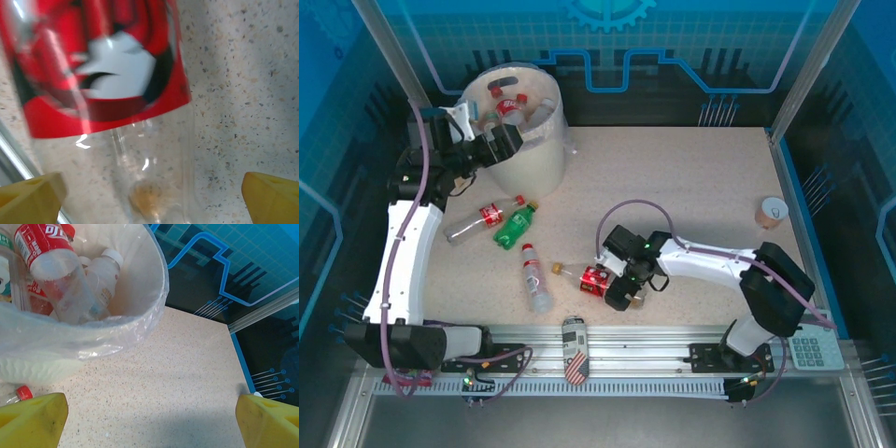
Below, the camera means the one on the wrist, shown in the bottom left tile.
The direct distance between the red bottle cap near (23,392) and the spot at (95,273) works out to 0.246 m.
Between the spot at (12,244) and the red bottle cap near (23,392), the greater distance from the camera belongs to the red bottle cap near (23,392).
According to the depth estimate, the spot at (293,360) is 0.742 m from the camera.
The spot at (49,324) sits 0.143 m from the camera.
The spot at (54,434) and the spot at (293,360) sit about 0.905 m from each other.
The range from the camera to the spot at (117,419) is 0.439 m.
